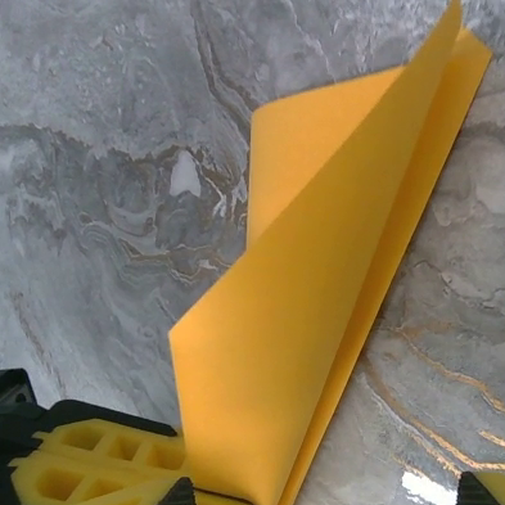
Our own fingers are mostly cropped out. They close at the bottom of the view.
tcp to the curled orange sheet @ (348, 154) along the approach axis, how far 3.7 cm
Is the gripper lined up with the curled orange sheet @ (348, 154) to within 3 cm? No
